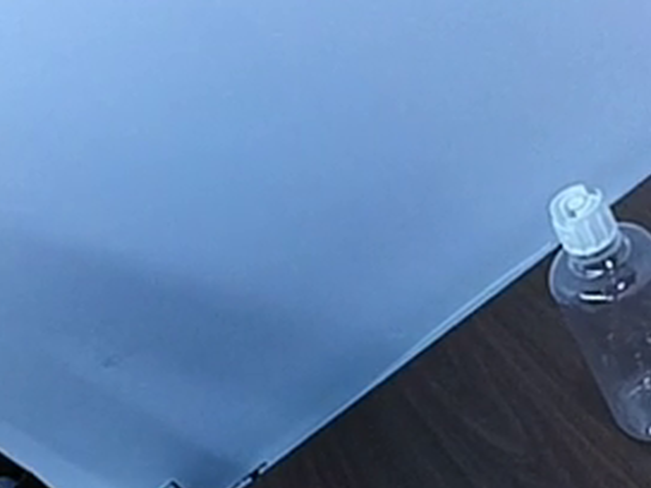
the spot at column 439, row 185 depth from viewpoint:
71 cm
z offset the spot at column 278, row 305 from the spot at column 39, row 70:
13 cm
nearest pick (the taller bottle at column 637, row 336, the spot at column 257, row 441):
The taller bottle at column 637, row 336
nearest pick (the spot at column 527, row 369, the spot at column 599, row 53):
The spot at column 527, row 369
